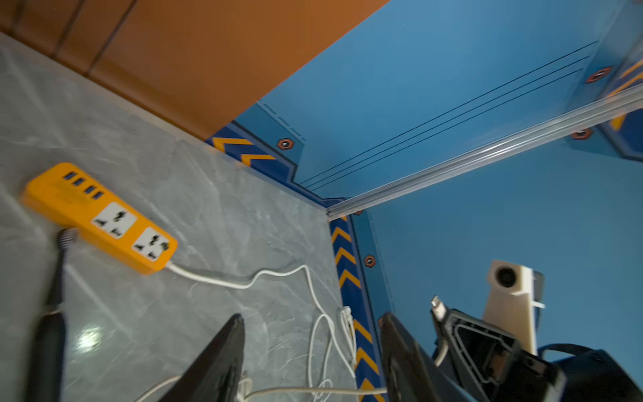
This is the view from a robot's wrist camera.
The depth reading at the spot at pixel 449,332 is 21 cm.
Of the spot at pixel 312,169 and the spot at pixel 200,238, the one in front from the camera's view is the spot at pixel 200,238.
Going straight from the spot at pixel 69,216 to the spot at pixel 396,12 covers 49 cm.
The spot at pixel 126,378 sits 26 cm from the camera.
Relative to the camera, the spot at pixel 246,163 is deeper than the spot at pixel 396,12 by 28 cm.
